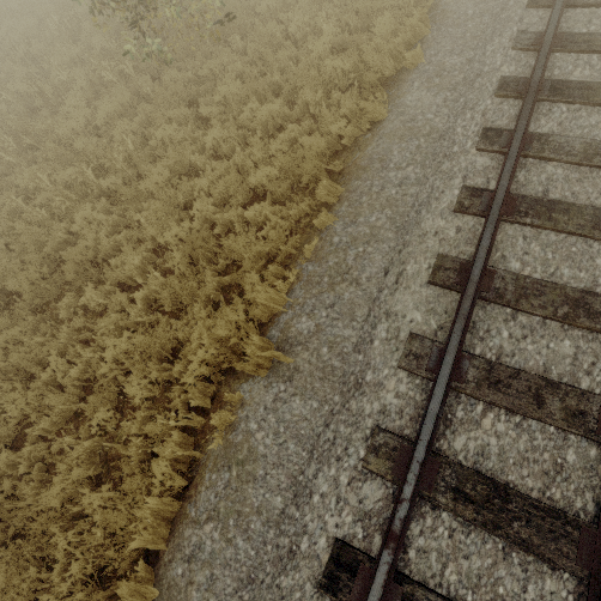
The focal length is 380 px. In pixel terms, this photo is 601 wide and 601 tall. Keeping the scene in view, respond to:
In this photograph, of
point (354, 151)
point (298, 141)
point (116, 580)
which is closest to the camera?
point (116, 580)

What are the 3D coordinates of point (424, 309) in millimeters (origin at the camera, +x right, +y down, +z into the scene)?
(1411, 89, 4244)

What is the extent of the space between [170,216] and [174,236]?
1.99 ft

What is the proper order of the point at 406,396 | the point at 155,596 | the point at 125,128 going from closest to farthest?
the point at 406,396, the point at 155,596, the point at 125,128

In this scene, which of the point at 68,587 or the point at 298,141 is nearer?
the point at 68,587

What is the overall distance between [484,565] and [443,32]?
7.51 m

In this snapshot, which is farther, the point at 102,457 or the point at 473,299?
the point at 102,457

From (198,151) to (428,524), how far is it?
6.95 m

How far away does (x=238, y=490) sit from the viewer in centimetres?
431

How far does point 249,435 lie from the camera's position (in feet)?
14.8

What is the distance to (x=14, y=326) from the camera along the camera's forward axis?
21.0 feet

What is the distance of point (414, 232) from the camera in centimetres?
472

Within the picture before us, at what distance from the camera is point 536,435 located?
11.4 ft

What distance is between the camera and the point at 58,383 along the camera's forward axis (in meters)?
6.27

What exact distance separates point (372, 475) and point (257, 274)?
293 centimetres

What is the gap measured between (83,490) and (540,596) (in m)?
4.69

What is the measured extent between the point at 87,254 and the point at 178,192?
1.80 m

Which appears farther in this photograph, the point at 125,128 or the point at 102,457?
the point at 125,128

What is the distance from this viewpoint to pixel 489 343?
3.90m

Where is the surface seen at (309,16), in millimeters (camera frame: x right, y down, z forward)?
(207, -6270, 7930)

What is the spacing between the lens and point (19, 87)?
9.59 m

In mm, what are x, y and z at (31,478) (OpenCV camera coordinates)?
(-3529, 2320, 5633)

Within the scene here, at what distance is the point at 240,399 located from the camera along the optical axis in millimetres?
4925
